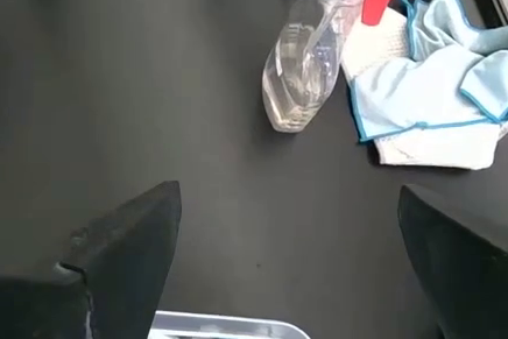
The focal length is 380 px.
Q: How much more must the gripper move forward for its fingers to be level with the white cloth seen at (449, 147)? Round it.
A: I'd say 34 centimetres.
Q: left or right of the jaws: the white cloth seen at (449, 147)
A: For the white cloth seen at (449, 147), it's right.
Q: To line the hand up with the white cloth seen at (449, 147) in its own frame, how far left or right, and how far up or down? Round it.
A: It's 23 centimetres right and 13 centimetres down in the gripper's frame.
